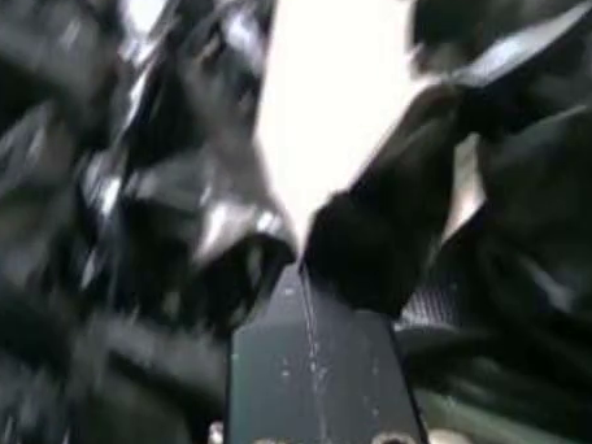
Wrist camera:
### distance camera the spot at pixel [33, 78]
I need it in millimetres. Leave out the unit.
628

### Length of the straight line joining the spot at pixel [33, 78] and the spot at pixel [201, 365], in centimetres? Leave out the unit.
30.7

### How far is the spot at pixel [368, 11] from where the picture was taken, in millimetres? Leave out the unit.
668

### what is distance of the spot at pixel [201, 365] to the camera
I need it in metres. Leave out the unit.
0.488

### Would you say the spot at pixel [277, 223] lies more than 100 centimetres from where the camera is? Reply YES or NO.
NO

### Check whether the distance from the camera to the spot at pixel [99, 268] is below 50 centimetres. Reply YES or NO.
NO

